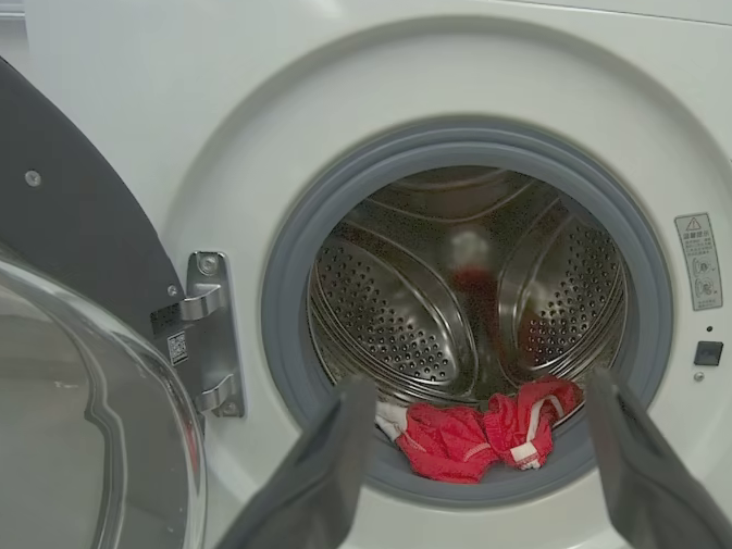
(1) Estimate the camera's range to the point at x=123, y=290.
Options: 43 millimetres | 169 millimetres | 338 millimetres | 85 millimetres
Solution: 338 millimetres
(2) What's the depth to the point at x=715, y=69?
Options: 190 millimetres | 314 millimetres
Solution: 314 millimetres
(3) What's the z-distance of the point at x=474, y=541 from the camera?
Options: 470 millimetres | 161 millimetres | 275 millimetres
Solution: 470 millimetres
